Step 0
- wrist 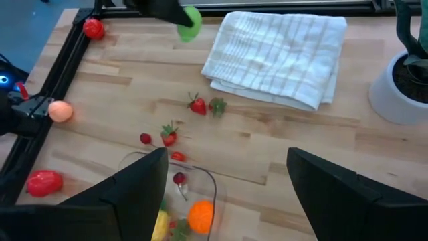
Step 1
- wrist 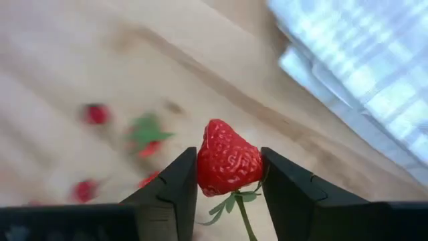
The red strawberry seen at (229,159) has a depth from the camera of 9.3 cm.
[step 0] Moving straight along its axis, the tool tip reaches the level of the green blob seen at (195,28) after 34.7 cm.
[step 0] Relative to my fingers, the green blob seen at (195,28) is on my left.
